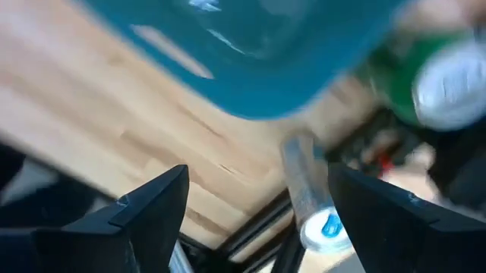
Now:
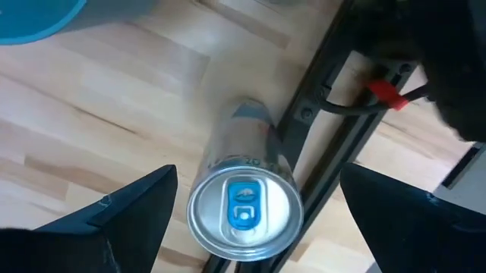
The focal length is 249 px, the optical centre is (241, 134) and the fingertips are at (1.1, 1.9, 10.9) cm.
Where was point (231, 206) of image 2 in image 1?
[328, 227]
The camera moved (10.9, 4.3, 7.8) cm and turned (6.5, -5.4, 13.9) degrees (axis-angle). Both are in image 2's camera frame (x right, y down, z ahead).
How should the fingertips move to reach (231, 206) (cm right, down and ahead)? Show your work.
Match in image 1: (328, 227)
Lens distortion: small
Corrected for the turn = (328, 227) rotated by (-6.5, 5.4, -13.9) degrees = (386, 236)
Disparity in x = 386 - 231 = 155 px
Pixels from centre = 386 - 241 = 145 px
Depth = (focal length * move right - pixels from centre * move ahead) / disparity = (249 * 10.9 - 145 * 7.8) / 155 = (2714.1 - 1131) / 155 = 1583.1 / 155 = 10.2 cm
Right of the camera = (x - centre x) * depth / focal length = (231 - 241) * 10.2 / 249 = -0.4 cm
Down from the camera = (y - centre y) * depth / focal length = (206 - 134) * 10.2 / 249 = 2.9 cm
From the fingertips = (right, down, depth) - fingertips = (-0.4, 2.9, 10.2) - (1.1, 1.9, 10.9) = (-1.5, 1.0, -0.7) cm
If I closed now, would that point be between the fingertips? yes
